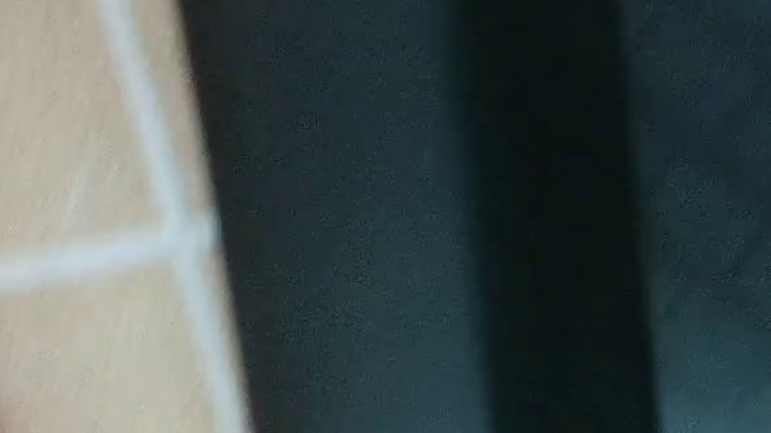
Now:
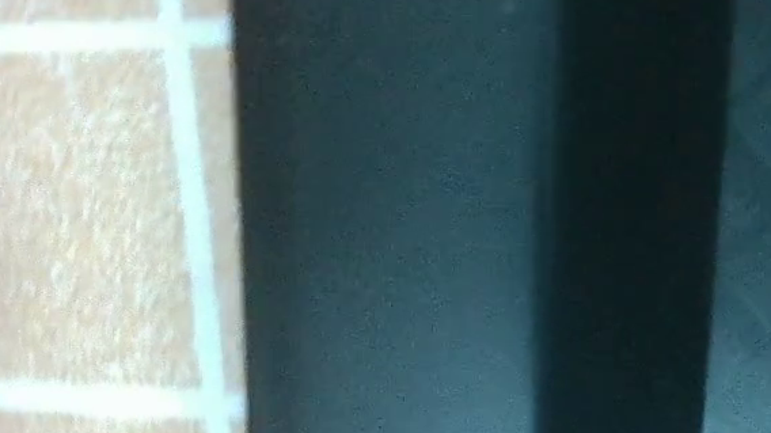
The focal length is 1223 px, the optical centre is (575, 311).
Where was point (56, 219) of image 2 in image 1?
[110, 414]
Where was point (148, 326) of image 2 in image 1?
out of view
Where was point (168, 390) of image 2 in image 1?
out of view
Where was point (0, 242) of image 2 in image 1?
out of view
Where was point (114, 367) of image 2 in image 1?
out of view
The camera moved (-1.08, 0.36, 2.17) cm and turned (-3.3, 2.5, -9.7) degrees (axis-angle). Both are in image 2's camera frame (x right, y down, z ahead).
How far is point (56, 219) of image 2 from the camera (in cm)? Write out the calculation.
In image 1: (110, 414)
Lens distortion: small
Without the rotation = (110, 414) rotated by (3.3, -2.5, 9.7) degrees = (44, 259)
Parallax in y = 259 − 219 = 40 px
Pixels from centre = 259 − 311 = -52 px
Depth = (focal length × move down − pixels from centre × move ahead) ÷ parallax = (1223 × 0.36 − (-52) × 2.17) ÷ 40 = (440.28 − (-112.84)) ÷ 40 = 553.12 ÷ 40 = 13.8 cm
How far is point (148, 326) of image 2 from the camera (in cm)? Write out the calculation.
In image 1: out of view, so can't triangulate
Depth by eye ≈ 13.6 cm
